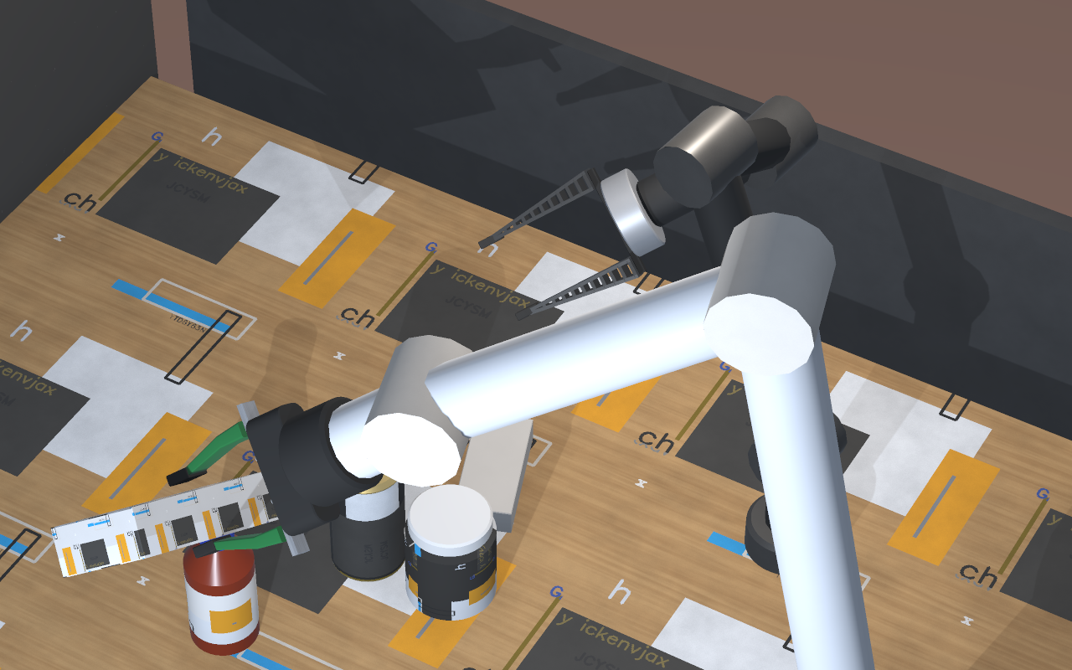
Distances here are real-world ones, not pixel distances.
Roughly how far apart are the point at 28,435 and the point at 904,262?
2.740 feet

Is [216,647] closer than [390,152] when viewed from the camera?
Yes

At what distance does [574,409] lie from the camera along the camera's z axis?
9.694 feet

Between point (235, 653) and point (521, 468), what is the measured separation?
313mm

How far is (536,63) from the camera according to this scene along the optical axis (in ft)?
10.250

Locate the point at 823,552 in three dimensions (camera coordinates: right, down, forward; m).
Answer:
(0.206, 0.156, 2.296)

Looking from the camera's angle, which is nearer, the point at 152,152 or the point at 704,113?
the point at 704,113

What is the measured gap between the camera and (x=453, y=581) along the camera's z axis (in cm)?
272.9

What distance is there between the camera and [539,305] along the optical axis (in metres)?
2.875

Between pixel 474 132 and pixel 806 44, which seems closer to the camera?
pixel 474 132

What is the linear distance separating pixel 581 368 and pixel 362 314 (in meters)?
0.837

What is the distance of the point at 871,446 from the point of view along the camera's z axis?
292.4cm

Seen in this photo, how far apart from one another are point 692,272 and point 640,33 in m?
1.262

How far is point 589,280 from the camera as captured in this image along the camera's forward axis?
112.61 inches

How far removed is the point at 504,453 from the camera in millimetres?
2879

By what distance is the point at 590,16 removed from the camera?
4.435 m

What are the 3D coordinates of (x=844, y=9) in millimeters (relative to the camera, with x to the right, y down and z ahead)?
(428, -451, 4450)
